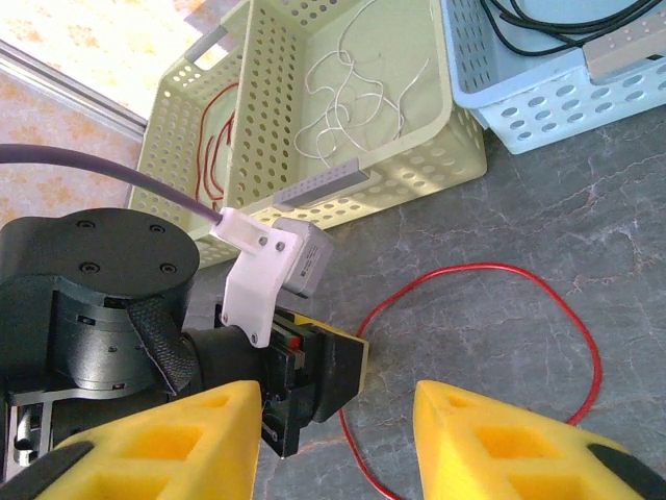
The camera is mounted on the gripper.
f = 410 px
What's the distance from my viewpoint to the spot at [440, 380]? -> Around 10.7 inches.
how far away is the spot at [138, 288] from the camera in this shot -> The depth is 5.8 inches.
Is the spot at [235, 142] farther from the camera than the spot at [108, 231], or is it the other way around? -> The spot at [235, 142] is deeper.
For my depth test, please say which of the spot at [193, 91] and the spot at [344, 436] is the farther object. -> I think the spot at [193, 91].
So is the spot at [351, 390] further from the camera than 20 inches, would you say? Yes or no? -> no
